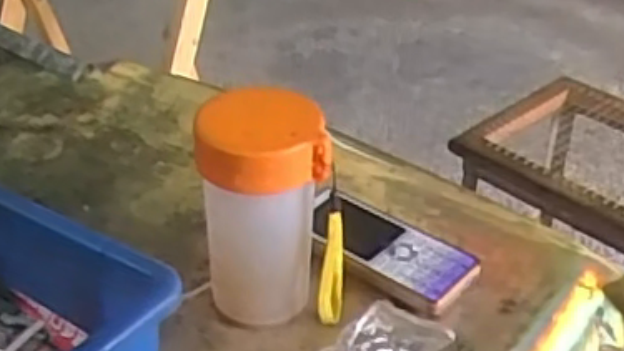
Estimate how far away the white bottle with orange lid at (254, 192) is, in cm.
53.7
